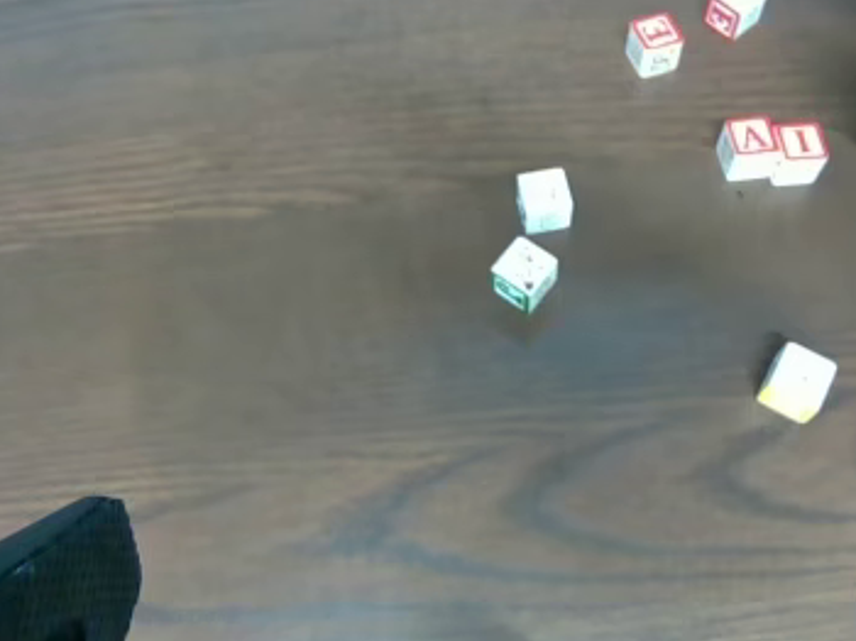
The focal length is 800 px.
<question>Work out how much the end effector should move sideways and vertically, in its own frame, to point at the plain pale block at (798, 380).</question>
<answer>right by 0.172 meters and down by 0.186 meters</answer>
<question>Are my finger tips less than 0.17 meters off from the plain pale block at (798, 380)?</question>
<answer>no</answer>
